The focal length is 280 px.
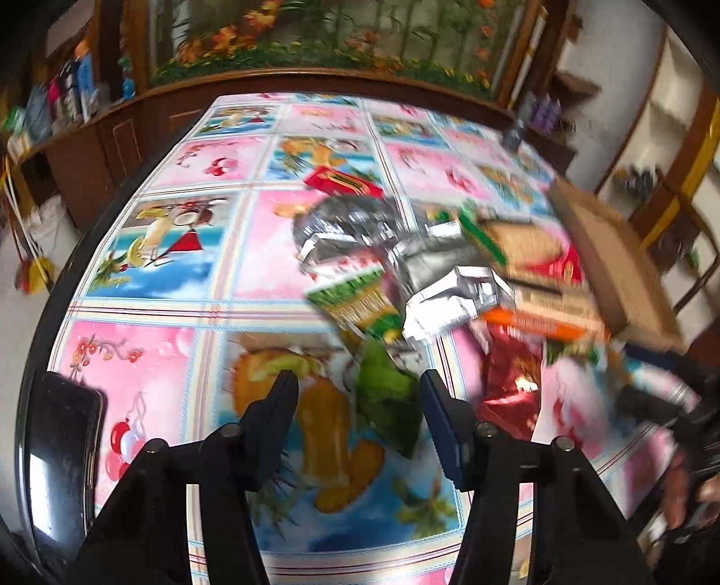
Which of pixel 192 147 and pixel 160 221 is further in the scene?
pixel 192 147

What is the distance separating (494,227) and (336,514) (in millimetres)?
220

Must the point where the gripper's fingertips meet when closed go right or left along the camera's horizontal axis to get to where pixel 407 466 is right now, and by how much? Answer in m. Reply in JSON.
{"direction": "right", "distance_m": 0.026}

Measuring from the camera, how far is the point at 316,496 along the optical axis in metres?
0.112

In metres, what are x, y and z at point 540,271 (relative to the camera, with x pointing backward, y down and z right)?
(-0.188, -0.026, 0.146)

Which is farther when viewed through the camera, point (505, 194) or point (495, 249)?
point (505, 194)

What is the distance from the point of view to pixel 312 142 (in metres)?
0.319

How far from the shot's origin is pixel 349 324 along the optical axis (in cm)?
14.6

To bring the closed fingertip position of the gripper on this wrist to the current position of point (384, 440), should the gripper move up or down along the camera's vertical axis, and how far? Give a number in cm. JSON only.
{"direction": "down", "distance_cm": 3.9}

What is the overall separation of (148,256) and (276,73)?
112.1cm

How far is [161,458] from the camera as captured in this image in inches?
2.20

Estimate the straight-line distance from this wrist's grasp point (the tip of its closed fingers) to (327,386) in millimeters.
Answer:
27

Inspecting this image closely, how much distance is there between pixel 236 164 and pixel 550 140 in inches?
65.50

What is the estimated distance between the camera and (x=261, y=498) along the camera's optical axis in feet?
0.347

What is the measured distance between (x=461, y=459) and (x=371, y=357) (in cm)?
6.8

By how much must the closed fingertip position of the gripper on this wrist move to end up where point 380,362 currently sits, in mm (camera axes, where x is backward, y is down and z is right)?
(4, -7, 10)

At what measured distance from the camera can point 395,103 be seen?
0.482m

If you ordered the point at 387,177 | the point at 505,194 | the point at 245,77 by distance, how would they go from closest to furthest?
the point at 387,177, the point at 505,194, the point at 245,77

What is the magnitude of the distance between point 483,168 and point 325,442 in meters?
0.430

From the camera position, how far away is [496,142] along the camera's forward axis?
0.498 meters

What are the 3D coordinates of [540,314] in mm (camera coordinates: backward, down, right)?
(-151, 7, 117)

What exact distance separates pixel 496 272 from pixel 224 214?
22.1 cm

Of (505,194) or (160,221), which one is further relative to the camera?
(505,194)

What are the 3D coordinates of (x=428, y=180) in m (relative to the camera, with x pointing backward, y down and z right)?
(-0.301, -0.146, 0.082)

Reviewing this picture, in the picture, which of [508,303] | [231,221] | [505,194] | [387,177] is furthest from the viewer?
[505,194]

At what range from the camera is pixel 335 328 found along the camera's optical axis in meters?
0.170

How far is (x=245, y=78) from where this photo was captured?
0.792 meters
